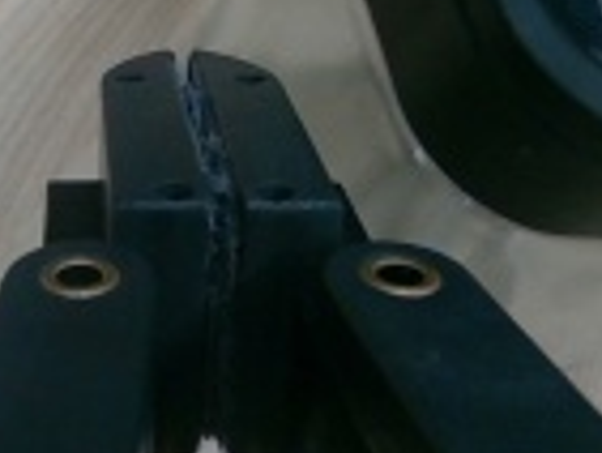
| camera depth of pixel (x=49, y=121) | 16.8 centimeters. |
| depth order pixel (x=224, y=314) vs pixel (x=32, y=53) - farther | Pixel (x=32, y=53). |
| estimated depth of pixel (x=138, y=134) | 9.3 centimeters. |
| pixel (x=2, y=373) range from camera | 6.3 centimeters. |
